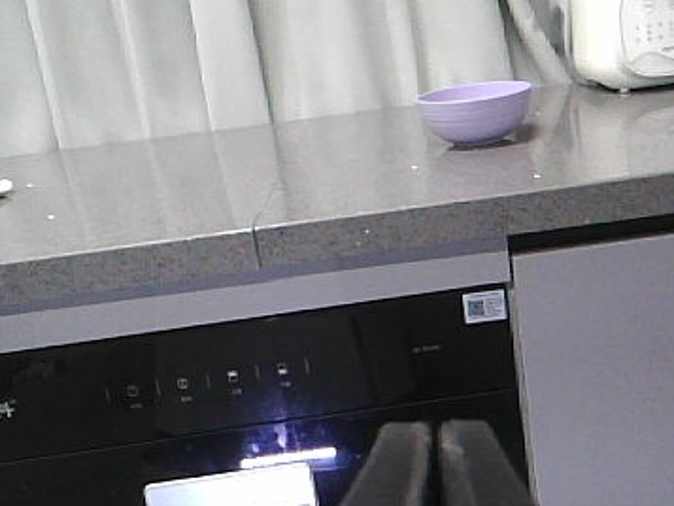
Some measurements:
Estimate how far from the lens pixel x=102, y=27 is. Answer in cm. About 147 centimetres.
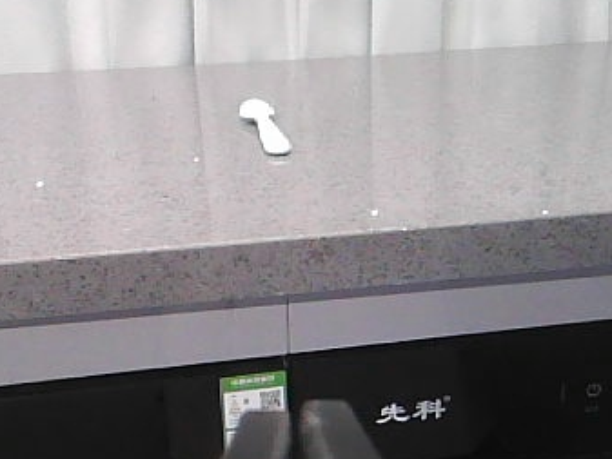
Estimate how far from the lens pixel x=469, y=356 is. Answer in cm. About 63 centimetres.
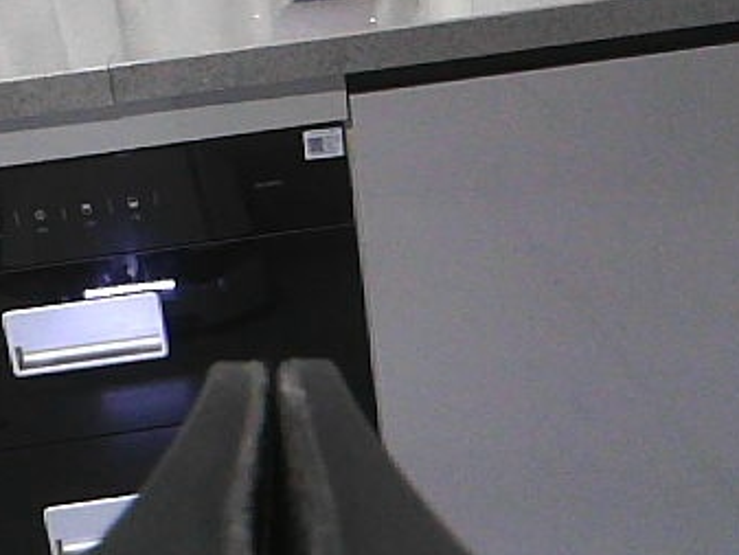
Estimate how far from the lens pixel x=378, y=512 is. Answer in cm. About 9 centimetres.
